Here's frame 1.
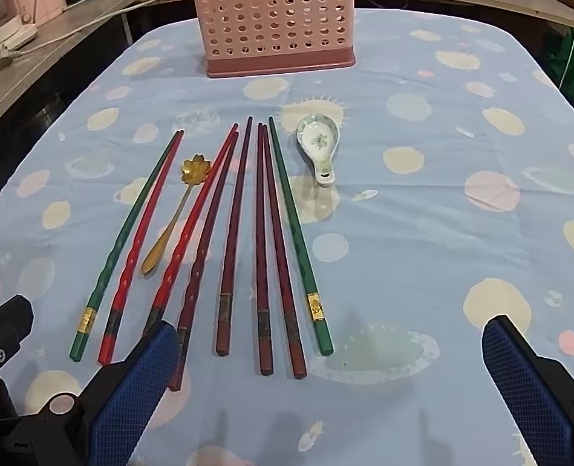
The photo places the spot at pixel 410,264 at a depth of 9.4 in.
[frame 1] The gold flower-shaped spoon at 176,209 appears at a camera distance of 11.6 in.
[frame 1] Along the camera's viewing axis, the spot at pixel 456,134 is 12.4 in out.
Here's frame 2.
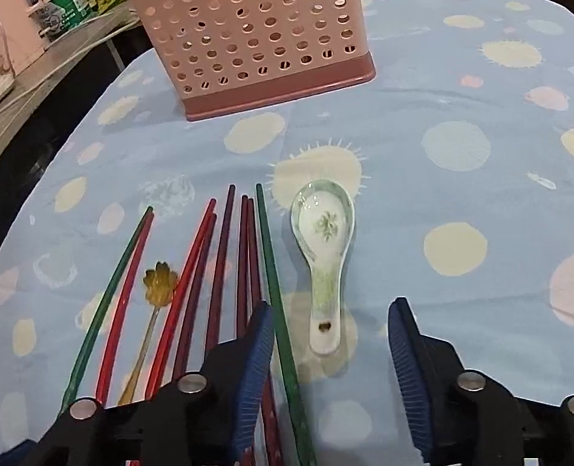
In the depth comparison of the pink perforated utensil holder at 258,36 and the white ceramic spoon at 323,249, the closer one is the white ceramic spoon.
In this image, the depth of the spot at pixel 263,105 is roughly 12.5 in.
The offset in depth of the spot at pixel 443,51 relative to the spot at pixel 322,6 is 2.1 in.
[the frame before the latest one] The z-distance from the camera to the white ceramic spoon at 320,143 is 12.7 in.
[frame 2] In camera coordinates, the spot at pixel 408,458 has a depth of 5.3 in.
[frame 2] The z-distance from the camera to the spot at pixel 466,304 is 6.6 in.
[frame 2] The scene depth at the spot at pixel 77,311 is 9.5 in.
